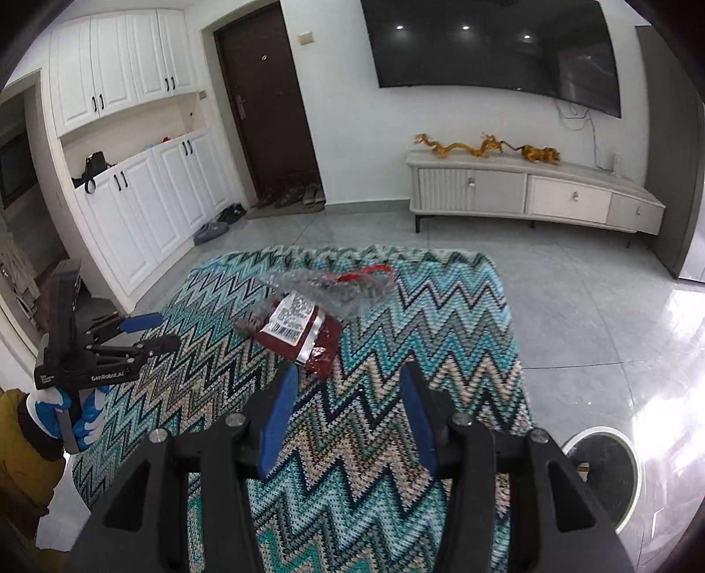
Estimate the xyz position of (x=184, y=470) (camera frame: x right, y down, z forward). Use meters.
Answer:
(-0.057, 0.060, 0.067)

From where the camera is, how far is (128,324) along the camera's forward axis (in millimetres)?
240

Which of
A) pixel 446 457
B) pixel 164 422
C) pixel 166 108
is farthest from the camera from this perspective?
pixel 166 108

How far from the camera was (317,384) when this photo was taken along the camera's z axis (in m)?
0.284

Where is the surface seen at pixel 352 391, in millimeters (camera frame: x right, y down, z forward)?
(3, 98, 270)

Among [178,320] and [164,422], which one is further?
[178,320]

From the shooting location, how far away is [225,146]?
2012mm

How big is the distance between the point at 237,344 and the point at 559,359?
3.064ft

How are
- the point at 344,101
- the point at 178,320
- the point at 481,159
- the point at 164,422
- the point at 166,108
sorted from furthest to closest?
the point at 166,108 > the point at 344,101 > the point at 481,159 > the point at 178,320 > the point at 164,422

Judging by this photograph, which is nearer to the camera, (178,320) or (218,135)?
(178,320)

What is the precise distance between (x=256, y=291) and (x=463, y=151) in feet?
4.552

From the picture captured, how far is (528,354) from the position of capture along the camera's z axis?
0.740 metres

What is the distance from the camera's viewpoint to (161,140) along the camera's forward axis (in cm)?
162.3

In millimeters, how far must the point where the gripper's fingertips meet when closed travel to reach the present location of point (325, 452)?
145

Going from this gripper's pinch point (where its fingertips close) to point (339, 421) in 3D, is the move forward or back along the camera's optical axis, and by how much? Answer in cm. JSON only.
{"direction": "forward", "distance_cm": 11.6}

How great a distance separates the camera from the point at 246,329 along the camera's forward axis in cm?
34.7

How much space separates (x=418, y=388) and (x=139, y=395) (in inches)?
16.05

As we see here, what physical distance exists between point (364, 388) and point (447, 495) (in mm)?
140

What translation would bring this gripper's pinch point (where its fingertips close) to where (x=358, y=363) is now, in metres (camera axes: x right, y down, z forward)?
(0.010, 0.038, 0.168)

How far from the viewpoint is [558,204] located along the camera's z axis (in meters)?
1.075

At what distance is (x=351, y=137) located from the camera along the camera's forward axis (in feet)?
4.675

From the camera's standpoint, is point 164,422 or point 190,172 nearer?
point 164,422

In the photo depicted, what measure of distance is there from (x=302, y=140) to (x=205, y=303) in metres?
2.113

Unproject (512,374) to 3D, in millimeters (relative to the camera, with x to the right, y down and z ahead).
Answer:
(173, 82, 240)

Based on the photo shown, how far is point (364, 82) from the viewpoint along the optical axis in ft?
3.809

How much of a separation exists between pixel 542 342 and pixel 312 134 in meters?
1.653

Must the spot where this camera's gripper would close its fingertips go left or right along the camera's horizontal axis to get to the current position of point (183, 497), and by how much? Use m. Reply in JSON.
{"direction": "left", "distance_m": 0.055}
